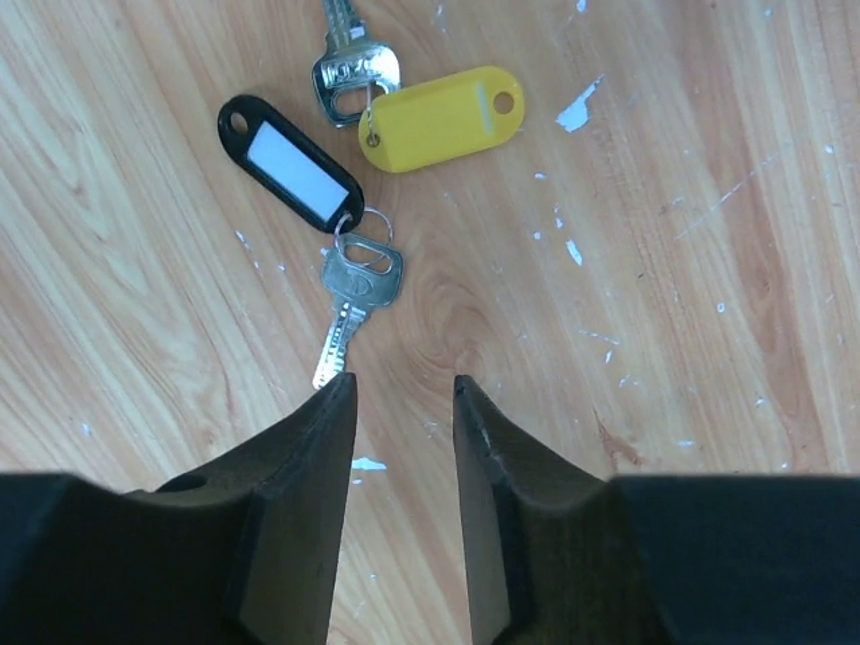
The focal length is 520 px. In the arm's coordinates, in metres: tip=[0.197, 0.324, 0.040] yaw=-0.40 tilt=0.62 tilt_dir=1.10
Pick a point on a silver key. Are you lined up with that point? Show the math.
Silver key: at (359, 288)
Spot straight below the gripper: (402, 358)
Offset right in the image: about -0.014 m
Offset up in the image: about 0.025 m
Image right, in the arm's axes = (cos(yaw), sin(yaw)) = (cos(-0.40), sin(-0.40)) = (0.921, -0.389)
Image up, in the arm's axes = (-sin(yaw), cos(yaw)) = (0.389, 0.921)
Move = offset right * image right + offset up * image up = -0.014 * (0.921, -0.389) + 0.025 * (0.389, 0.921) = (-0.003, 0.028) m
Target = tip + move = (0.197, 0.324) + (-0.003, 0.028) = (0.194, 0.352) m
Length of the move = sqrt((-0.003)^2 + 0.028^2) = 0.028 m
Lined up (within 0.02 m)? 0.028 >= 0.02, so no
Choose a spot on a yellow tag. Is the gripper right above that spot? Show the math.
Yellow tag: at (458, 114)
Spot straight below the gripper: (402, 358)
Offset right in the image: about 0.016 m
Offset up in the image: about 0.075 m
Image right, in the arm's axes = (cos(yaw), sin(yaw)) = (cos(-0.40), sin(-0.40)) = (0.921, -0.389)
Image up, in the arm's axes = (-sin(yaw), cos(yaw)) = (0.389, 0.921)
Move = offset right * image right + offset up * image up = 0.016 * (0.921, -0.389) + 0.075 * (0.389, 0.921) = (0.044, 0.063) m
Target = tip + move = (0.197, 0.324) + (0.044, 0.063) = (0.241, 0.387) m
Length of the move = sqrt(0.044^2 + 0.063^2) = 0.077 m
Lined up (within 0.02 m)? 0.077 >= 0.02, so no
